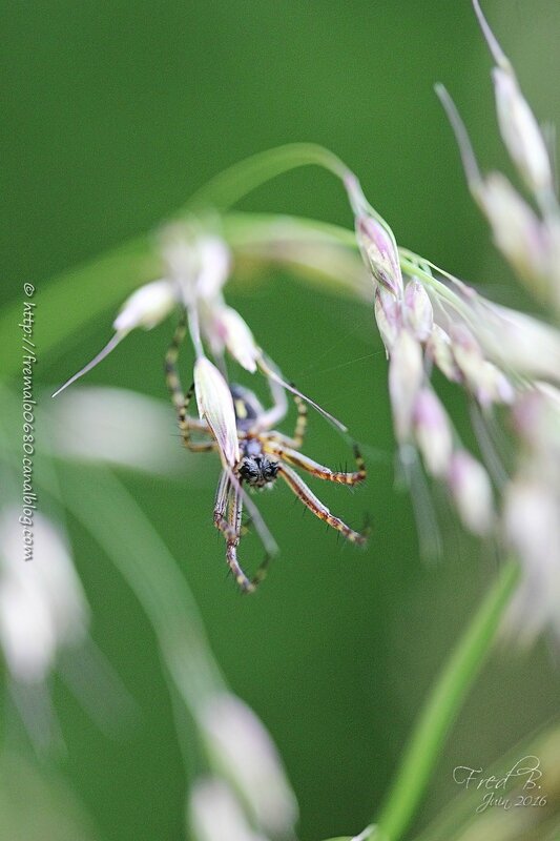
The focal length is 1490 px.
Measured end to end, the spider at (x=257, y=459) is approximately 2.0cm.
Measured end to end, the white flower bud cluster at (x=413, y=377) is approximately 2.2cm.
In terms of distance to the camera, between the white flower bud cluster at (x=413, y=377) and the spider at (x=257, y=459) the larger belongs to the spider.
The z-distance from the camera to the pink-tinged flower bud at (x=521, y=132) is 9.5cm.
